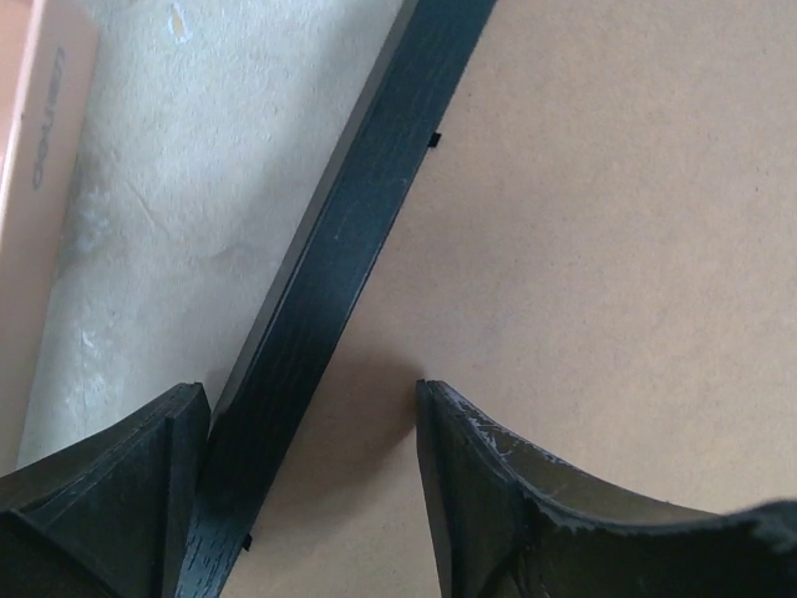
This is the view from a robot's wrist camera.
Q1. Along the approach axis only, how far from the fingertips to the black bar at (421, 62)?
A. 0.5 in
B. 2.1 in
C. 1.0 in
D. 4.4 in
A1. B

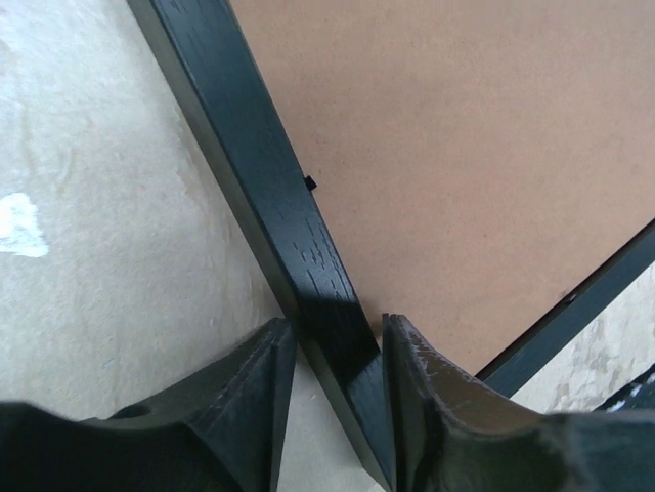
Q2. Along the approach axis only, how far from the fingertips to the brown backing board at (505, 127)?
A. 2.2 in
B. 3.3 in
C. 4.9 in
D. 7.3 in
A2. B

